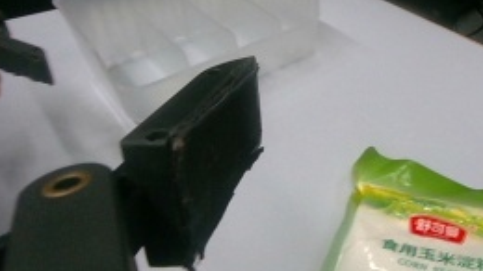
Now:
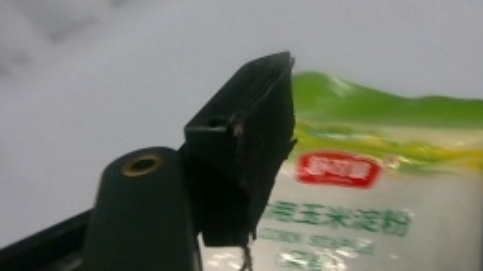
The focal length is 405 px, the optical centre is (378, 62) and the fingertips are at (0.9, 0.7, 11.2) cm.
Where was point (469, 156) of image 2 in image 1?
out of view
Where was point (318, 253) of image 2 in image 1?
out of view
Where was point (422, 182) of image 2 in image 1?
out of view
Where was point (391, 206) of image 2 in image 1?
[480, 256]
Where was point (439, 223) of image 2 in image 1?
out of view
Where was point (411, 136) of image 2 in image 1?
out of view
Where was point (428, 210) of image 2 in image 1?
out of view
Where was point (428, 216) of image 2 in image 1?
out of view
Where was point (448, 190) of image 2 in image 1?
out of view
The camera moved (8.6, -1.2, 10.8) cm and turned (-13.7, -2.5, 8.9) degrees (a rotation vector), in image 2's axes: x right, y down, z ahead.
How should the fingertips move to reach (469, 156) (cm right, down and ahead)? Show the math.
Same point in image 1: out of view, so can't triangulate
Depth: about 19.0 cm
Right of the camera = (x - centre x) * depth / focal length = (469 - 378) * 19.0 / 405 = 4.3 cm
Down from the camera = (y - centre y) * depth / focal length = (156 - 62) * 19.0 / 405 = 4.4 cm
Offset = (right, down, depth) - fingertips = (4.3, 4.4, 19.0) - (0.9, 0.7, 11.2) = (3.4, 3.7, 7.8) cm
Would closing now pinch that exact spot? no
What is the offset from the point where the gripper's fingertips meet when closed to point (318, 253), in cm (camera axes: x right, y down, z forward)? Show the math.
Same point in image 1: out of view, so can't triangulate
Depth: about 15.4 cm
Right of the camera = (x - centre x) * depth / focal length = (318 - 378) * 15.4 / 405 = -2.3 cm
Down from the camera = (y - centre y) * depth / focal length = (253 - 62) * 15.4 / 405 = 7.3 cm
Offset = (right, down, depth) - fingertips = (-2.3, 7.3, 15.4) - (0.9, 0.7, 11.2) = (-3.2, 6.6, 4.2) cm
Would closing now pinch that exact spot? no
